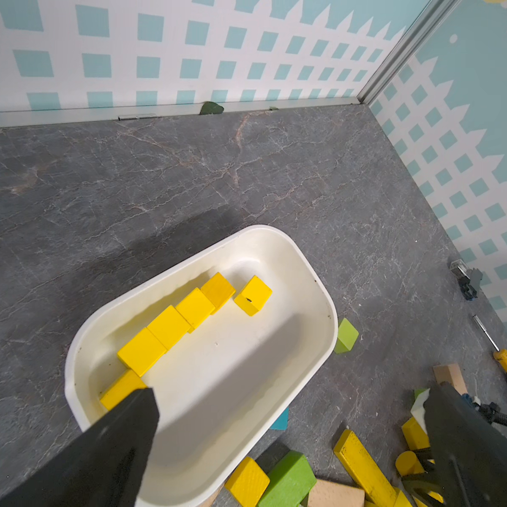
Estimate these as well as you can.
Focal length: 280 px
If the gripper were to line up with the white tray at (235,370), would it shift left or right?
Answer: left
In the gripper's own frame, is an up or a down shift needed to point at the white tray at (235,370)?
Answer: down
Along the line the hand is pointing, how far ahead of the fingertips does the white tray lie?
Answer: 16.2 cm
